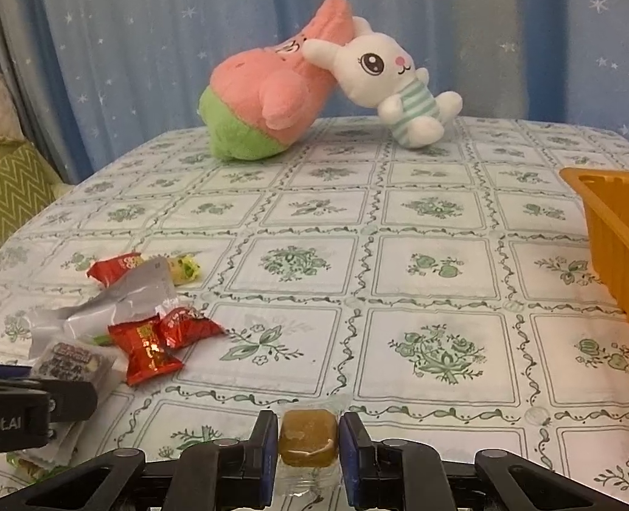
(1) Point to the white plush rabbit. (Use 'can't see it' if it's out of view.)
Solution: (388, 76)
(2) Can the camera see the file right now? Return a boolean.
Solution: false
(3) The table seen at (430, 271) or the point at (404, 410), which one's closer? (Use 'can't see it' if it's out of view.)
Solution: point at (404, 410)
